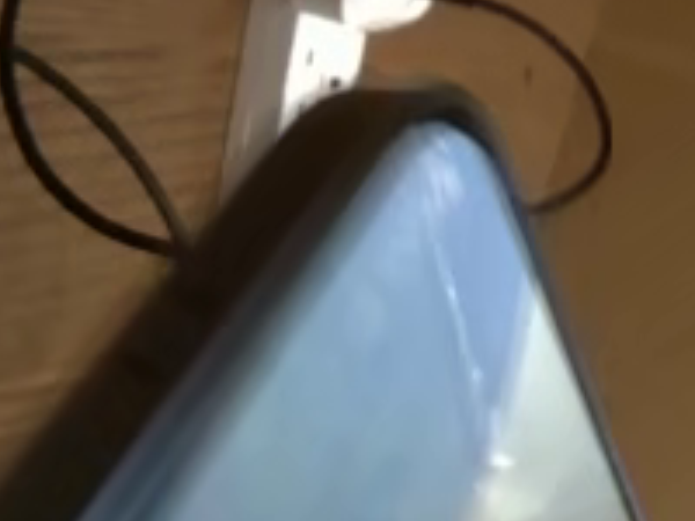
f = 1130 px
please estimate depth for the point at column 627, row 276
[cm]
Around 86.8 cm.

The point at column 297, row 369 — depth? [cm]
Around 5.4 cm.

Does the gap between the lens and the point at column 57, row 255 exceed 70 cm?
Nope

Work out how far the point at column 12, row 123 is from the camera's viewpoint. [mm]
I'd estimate 357 mm.

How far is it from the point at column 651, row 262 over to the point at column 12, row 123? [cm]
60.1 cm or so.

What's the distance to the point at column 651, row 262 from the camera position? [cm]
Its depth is about 85.8 cm.

